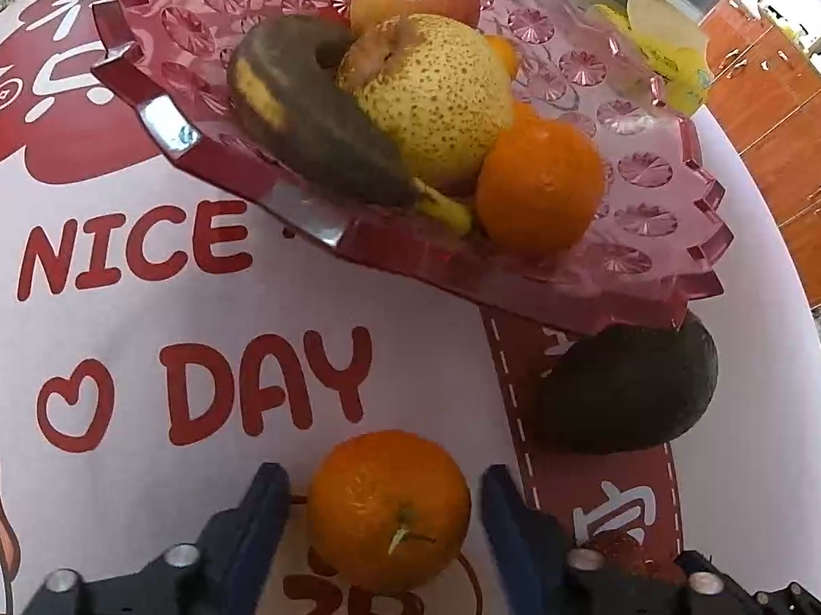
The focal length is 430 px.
From where this photo was taken, how far away is the orange tangerine? Tell me briefly.
Somewhere near 97 millimetres.

What's the actual width across the orange tangerine? Tell me briefly.
Something like 42 millimetres.

